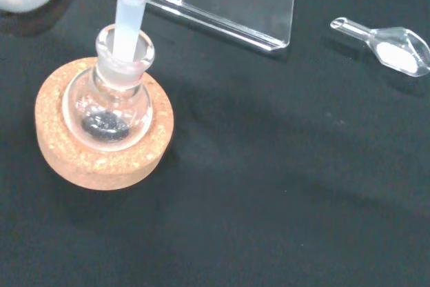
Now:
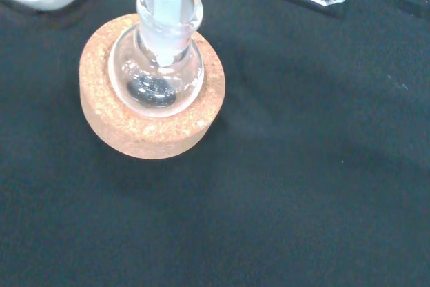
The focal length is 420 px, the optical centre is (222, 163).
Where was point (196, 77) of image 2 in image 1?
[145, 114]
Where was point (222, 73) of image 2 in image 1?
[170, 111]
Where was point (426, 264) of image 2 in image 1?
[363, 285]
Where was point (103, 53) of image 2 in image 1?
[58, 93]
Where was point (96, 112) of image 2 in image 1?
[50, 146]
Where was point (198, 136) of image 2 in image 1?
[148, 168]
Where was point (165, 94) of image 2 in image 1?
[116, 130]
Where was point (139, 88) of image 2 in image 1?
[92, 124]
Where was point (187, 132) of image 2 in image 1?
[137, 164]
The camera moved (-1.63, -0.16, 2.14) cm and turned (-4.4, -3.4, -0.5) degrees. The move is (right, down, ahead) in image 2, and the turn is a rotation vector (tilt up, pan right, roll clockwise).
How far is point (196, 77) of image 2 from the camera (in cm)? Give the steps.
Match in image 1: (145, 114)
Lens distortion: small
Corrected for the turn = (145, 114) rotated by (4.4, 3.4, 0.5) degrees = (170, 81)
Parallax in x = 170 - 196 = -26 px
Pixels from centre = 170 - 222 = -52 px
Depth = (focal length * move right - pixels from centre * move ahead) / parallax = (420 * (-1.63) - (-52) * 2.14) / (-26) = (-684.6 - (-111.28)) / (-26) = -573.32 / (-26) = 22.1 cm
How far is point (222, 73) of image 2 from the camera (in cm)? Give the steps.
Match in image 1: (170, 111)
Lens distortion: small
Corrected for the turn = (170, 111) rotated by (4.4, 3.4, 0.5) degrees = (195, 78)
Parallax in x = 195 - 222 = -27 px
Pixels from centre = 195 - 222 = -27 px
Depth = (focal length * move right - pixels from centre * move ahead) / parallax = (420 * (-1.63) - (-27) * 2.14) / (-27) = (-684.6 - (-57.78)) / (-27) = -626.82 / (-27) = 23.2 cm
